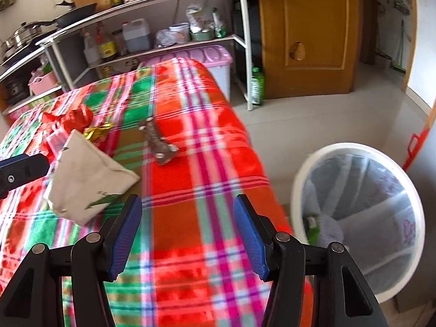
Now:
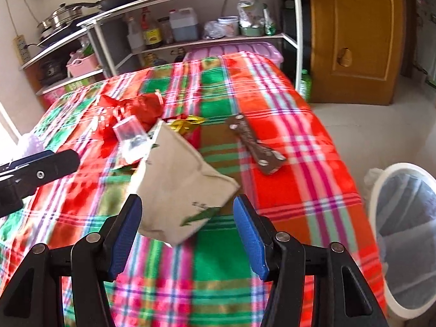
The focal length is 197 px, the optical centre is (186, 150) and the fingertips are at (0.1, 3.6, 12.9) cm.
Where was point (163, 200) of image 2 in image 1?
[73, 191]
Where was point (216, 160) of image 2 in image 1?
[125, 158]
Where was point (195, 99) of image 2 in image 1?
[122, 108]
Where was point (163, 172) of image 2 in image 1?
[73, 169]
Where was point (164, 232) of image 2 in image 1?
[71, 212]
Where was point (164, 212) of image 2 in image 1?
[73, 200]
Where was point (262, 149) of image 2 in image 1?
[160, 144]
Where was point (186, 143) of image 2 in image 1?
[91, 145]
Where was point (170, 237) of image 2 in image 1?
[75, 216]
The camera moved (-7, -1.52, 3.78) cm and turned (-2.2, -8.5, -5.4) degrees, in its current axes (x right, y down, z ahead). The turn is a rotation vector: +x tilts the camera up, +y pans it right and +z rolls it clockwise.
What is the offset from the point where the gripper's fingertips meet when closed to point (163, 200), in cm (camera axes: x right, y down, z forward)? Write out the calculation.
Match in image 1: (73, 191)
Lens distortion: too large to triangulate
Depth by eye ≈ 14.4 cm
Right of the camera = (x − centre x) × depth ÷ focal length = (163 − 186) × 14.4 ÷ 197 = -1.7 cm
Down from the camera = (y − centre y) × depth ÷ focal length = (200 − 150) × 14.4 ÷ 197 = 3.7 cm
From the fingertips = (right, down, depth) − fingertips = (-1.7, 3.7, 14.4) − (0.1, 3.6, 12.9) = (-1.8, 0.1, 1.5) cm
Between the fingers? maybe
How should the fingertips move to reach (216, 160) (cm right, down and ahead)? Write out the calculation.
Match in image 1: (125, 158)
Lens distortion: small
Without the rotation = (125, 158) rotated by (2.2, 8.5, 5.4) degrees = (156, 146)
Disparity in x = 156 − 216 = -60 px
Pixels from centre = 156 − 186 = -30 px
Depth = (focal length × move right − pixels from centre × move ahead) ÷ disparity = (197 × (-7) − (-30) × 3.78) ÷ (-60) = (-1379 − (-113.4)) ÷ (-60) = -1265.6 ÷ (-60) = 21.1 cm
Right of the camera = (x − centre x) × depth ÷ focal length = (216 − 186) × 21.1 ÷ 197 = 3.2 cm
Down from the camera = (y − centre y) × depth ÷ focal length = (160 − 150) × 21.1 ÷ 197 = 1.1 cm
From the fingertips = (right, down, depth) − fingertips = (3.2, 1.1, 21.1) − (0.1, 3.6, 12.9) = (3.1, -2.5, 8.2) cm
Between the fingers? no
